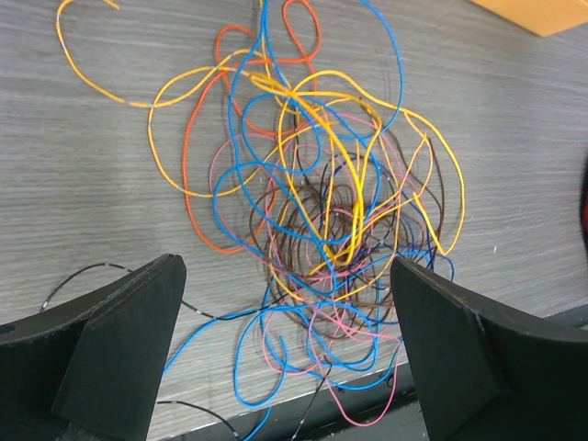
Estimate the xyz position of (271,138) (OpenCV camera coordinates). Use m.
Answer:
(-0.017, -0.062, 0.265)

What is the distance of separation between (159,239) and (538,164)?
431 mm

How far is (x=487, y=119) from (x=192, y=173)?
314mm

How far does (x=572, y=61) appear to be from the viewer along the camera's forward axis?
44.7cm

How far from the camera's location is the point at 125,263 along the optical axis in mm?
225

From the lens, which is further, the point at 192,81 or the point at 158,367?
the point at 192,81

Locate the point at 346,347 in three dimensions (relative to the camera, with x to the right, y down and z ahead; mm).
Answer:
(44, 107, 307)

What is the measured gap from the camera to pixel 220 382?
258mm

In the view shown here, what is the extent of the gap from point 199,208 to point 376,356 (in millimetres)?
203

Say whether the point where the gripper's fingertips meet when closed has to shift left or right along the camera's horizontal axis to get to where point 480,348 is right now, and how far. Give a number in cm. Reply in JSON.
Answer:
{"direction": "right", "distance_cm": 4.5}

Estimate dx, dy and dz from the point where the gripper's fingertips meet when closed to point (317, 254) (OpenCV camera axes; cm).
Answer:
(2.1, 0.8, 13.9)

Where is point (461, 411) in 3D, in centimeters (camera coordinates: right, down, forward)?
(4.2, 4.7, 8.9)

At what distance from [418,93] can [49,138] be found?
0.293m

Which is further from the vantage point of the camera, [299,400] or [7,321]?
[299,400]

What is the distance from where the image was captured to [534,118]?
41.7 cm

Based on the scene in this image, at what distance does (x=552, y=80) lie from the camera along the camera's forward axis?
16.90 inches

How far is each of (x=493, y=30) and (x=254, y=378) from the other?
414 millimetres

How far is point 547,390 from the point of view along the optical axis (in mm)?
60

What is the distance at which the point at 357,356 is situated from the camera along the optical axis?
1.027 feet

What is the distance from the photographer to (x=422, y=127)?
33.5 centimetres

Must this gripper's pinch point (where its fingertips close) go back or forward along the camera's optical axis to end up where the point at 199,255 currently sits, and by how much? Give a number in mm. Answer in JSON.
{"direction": "forward", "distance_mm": 97}

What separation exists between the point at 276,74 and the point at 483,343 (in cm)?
23.7

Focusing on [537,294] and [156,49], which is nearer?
[156,49]

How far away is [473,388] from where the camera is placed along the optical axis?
0.274 ft

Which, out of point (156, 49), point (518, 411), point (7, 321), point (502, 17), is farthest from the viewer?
point (502, 17)

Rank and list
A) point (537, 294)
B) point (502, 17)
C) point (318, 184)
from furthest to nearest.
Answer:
point (537, 294) > point (502, 17) > point (318, 184)

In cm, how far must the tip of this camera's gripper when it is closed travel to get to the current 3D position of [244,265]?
11.8
